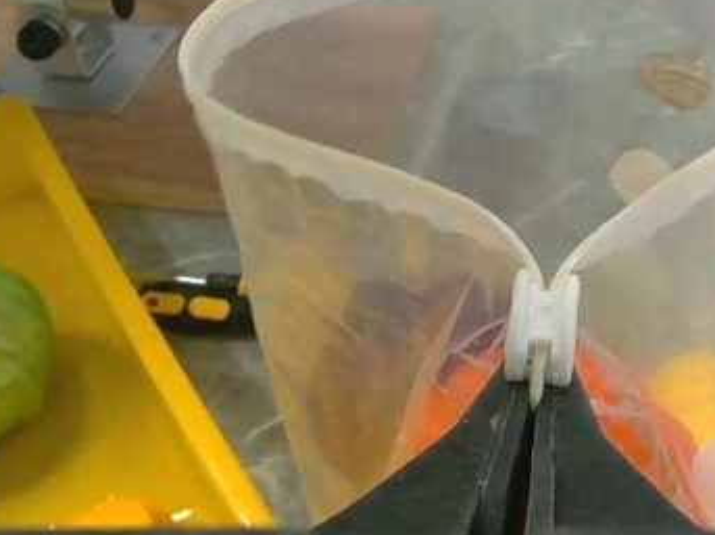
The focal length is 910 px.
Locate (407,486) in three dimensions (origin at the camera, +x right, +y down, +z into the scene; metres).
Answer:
(0.005, 0.022, 0.093)

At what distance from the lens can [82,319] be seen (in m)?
0.50

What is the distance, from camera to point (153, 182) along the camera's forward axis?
56.8 cm

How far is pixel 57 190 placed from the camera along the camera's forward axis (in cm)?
49.2

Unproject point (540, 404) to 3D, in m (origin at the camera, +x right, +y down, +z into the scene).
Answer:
(0.024, 0.018, 0.119)

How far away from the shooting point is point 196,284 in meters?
0.50

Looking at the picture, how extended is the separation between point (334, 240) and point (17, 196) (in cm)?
43.0

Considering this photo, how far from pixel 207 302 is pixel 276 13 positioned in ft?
0.89

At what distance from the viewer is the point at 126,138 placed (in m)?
0.60

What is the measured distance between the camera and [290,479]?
0.42m

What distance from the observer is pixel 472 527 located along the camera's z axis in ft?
0.26

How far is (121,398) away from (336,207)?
30.9 centimetres

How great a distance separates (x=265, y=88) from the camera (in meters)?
0.23

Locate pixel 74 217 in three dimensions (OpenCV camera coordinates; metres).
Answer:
(-0.130, -0.024, 0.474)

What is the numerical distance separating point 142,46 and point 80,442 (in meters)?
0.32

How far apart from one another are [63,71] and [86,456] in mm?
290

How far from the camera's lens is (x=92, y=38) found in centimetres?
63.3

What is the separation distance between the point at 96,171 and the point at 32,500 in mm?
215
